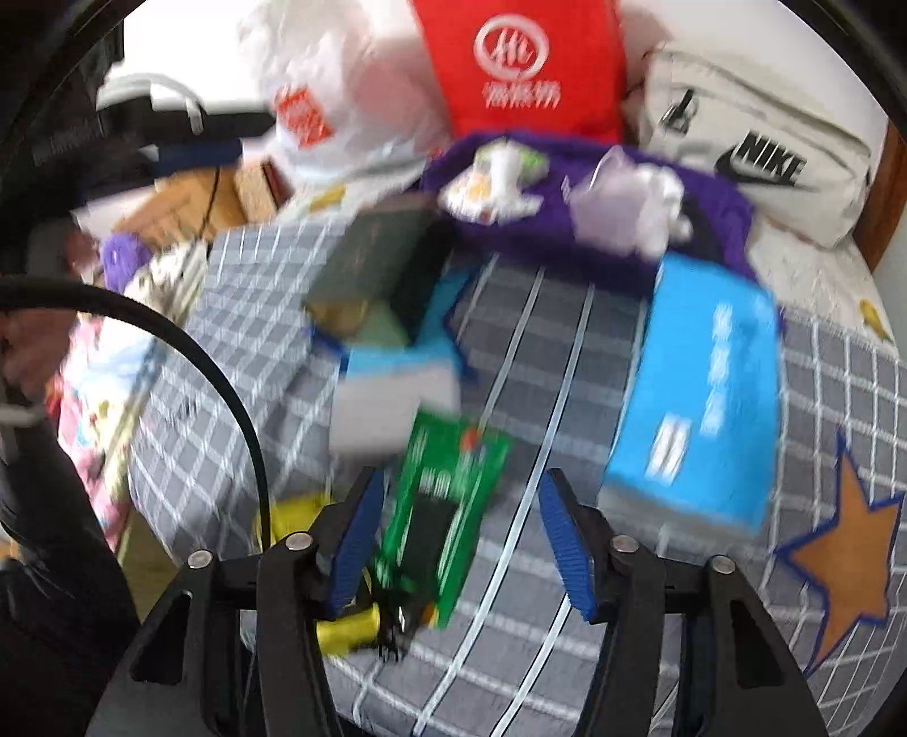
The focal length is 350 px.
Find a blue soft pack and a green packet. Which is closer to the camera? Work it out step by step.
Blue soft pack: at (697, 439), depth ≈ 13.1 cm
Green packet: at (452, 464), depth ≈ 18.6 cm
Depths: 13.1 < 18.6
Closer to the camera: blue soft pack
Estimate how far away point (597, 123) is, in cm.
29.8
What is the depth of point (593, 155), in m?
0.323
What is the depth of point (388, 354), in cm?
26.6
